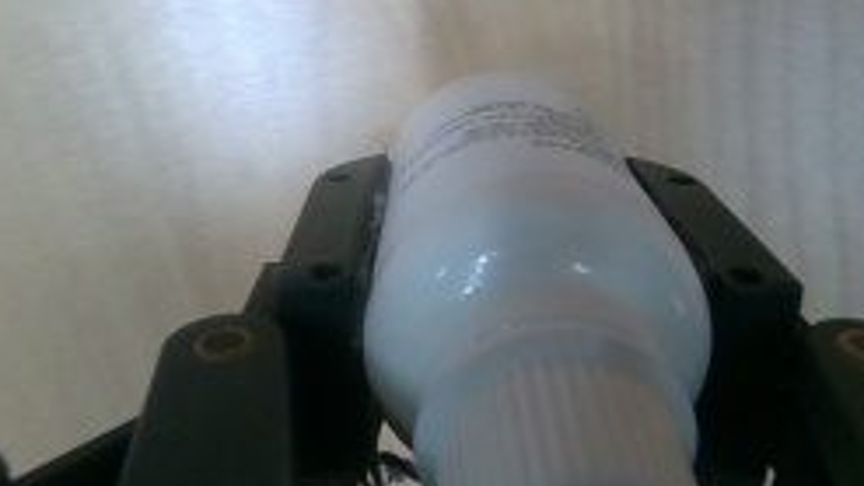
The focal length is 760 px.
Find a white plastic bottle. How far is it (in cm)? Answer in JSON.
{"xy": [536, 319], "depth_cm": 6.5}
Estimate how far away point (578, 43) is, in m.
0.136
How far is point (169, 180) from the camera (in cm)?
14.8
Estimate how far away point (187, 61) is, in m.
0.140
